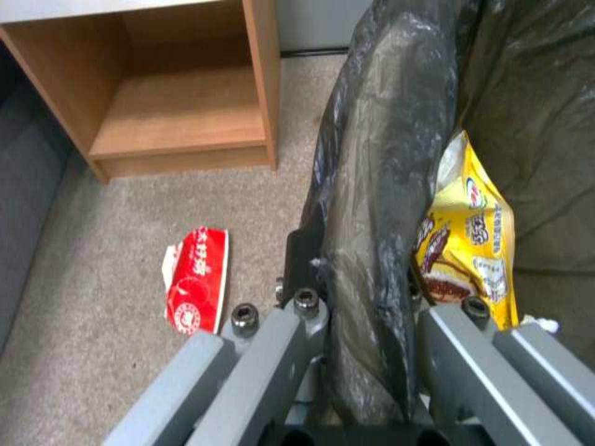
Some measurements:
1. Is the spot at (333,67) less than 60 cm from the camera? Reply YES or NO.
NO
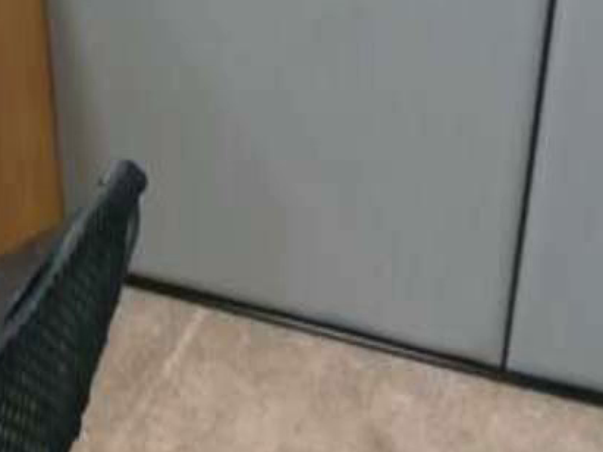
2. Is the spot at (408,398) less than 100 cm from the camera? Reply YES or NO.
YES
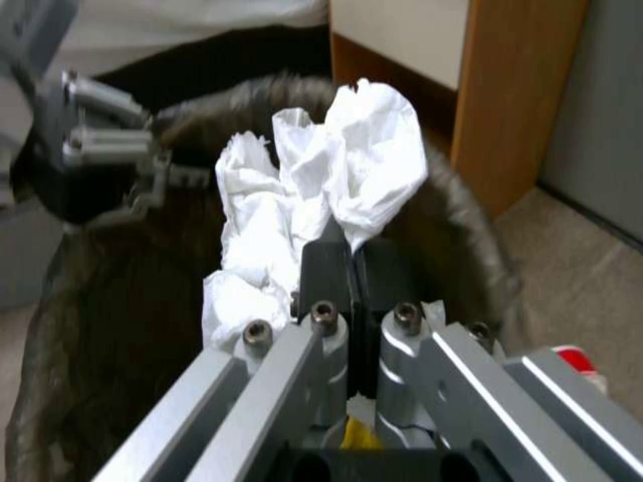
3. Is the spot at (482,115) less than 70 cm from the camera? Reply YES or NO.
YES
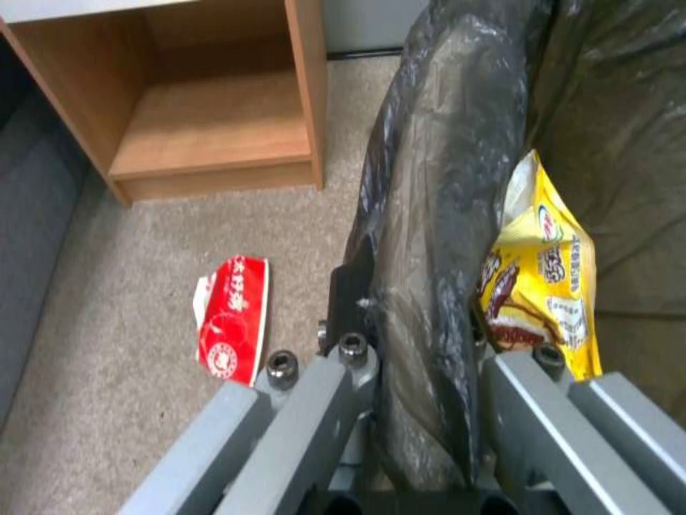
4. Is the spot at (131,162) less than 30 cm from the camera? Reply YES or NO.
NO
